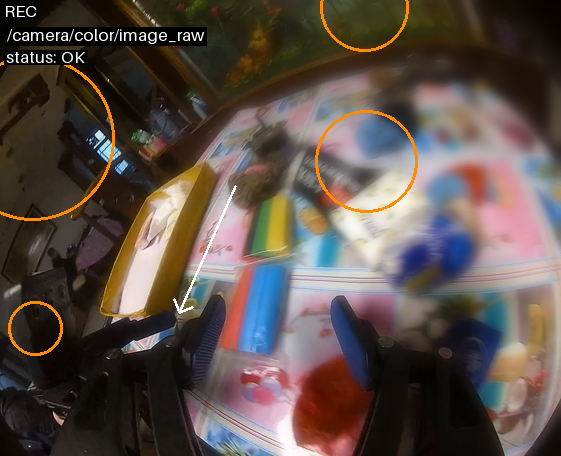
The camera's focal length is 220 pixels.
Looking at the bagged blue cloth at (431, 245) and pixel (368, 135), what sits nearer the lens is the bagged blue cloth at (431, 245).
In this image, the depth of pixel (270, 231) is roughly 22.1 centimetres.
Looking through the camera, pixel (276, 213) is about 23.2 centimetres away.
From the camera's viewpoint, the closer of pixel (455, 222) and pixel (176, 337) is pixel (176, 337).
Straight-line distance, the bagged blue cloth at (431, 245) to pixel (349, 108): 34.1 centimetres.
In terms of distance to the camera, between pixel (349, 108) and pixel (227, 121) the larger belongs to pixel (227, 121).
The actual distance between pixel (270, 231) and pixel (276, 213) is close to 2.4 centimetres.
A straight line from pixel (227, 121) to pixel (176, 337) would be 167.7 centimetres long.
